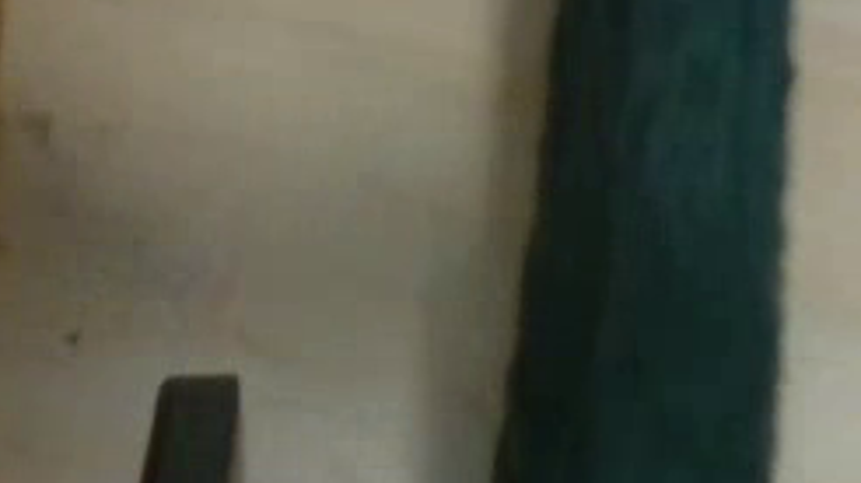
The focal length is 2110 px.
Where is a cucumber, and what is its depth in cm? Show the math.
Position in the image: (642, 397)
Edge pixels: (555, 46), (789, 68)
Span in pixels = √((789 - 555)² + (68 - 46)²) = 235 px
Actual span ≈ 3.4 cm
Distance from the camera = focal length · actual span / span in pixels = 2110 · 3.4 / 235 = 30.5 cm
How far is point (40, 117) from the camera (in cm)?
31.7
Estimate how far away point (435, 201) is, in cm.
32.1
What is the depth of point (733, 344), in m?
0.289
